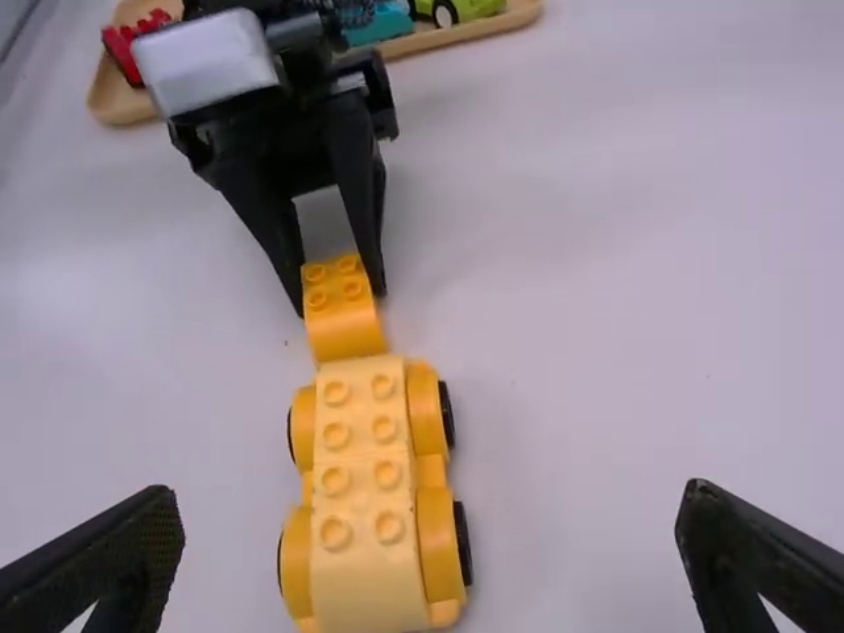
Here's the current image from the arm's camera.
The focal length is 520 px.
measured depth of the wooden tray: 42.0 cm.
